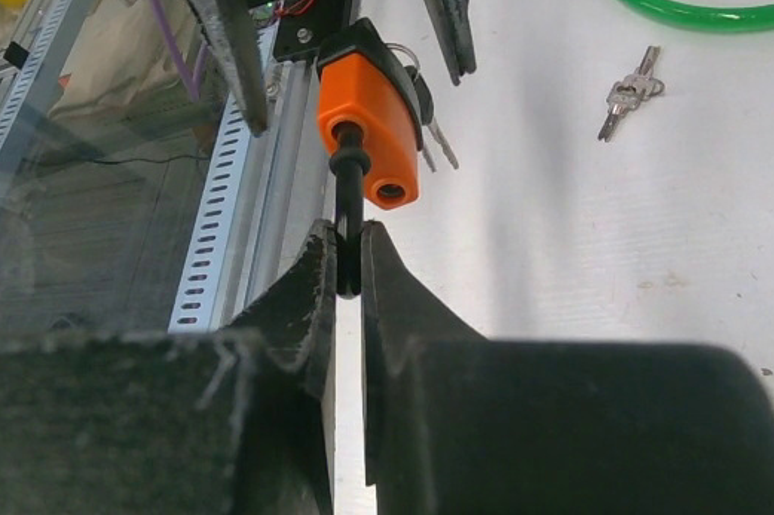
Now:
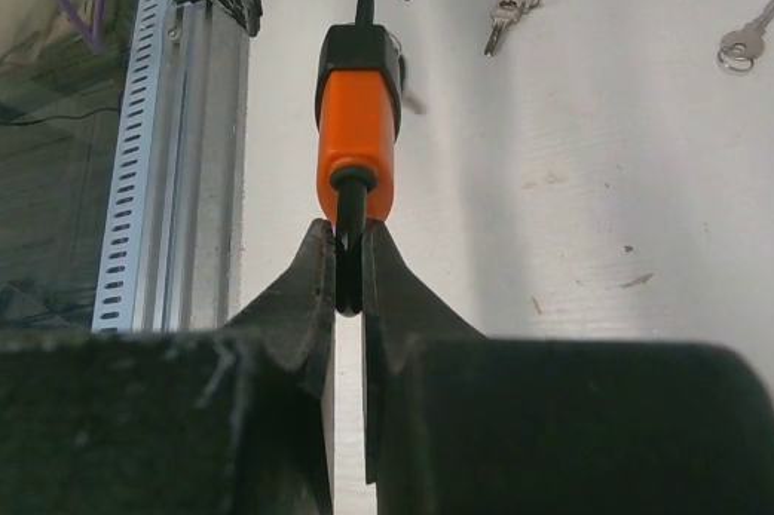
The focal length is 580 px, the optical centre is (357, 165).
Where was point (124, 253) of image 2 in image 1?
[197, 304]
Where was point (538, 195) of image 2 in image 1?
[656, 296]
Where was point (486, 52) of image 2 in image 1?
[600, 137]
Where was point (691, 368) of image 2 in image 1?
on the gripper
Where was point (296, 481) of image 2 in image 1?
on the gripper
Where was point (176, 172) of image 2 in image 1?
[259, 228]
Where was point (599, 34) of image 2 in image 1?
[729, 129]
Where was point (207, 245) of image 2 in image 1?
hidden
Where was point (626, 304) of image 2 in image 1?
hidden
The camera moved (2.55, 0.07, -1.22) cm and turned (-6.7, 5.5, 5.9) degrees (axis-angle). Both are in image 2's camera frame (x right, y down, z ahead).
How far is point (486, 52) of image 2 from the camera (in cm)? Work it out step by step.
In image 1: (600, 137)
Lens distortion: small
Corrected for the turn = (600, 137) rotated by (6.7, -5.5, -5.9) degrees = (532, 49)
Disparity in x = 532 - 486 = 46 px
Pixels from centre = 532 - 357 = 175 px
Depth = (focal length × move right - pixels from centre × move ahead) / disparity = (580 × 2.55 - 175 × (-1.22)) / 46 = (1479 - (-213.5)) / 46 = 1692.5 / 46 = 36.8 cm
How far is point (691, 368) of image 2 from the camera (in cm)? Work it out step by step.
In image 1: it moves with the camera, so can't triangulate
Depth by eye ≈ 3.4 cm
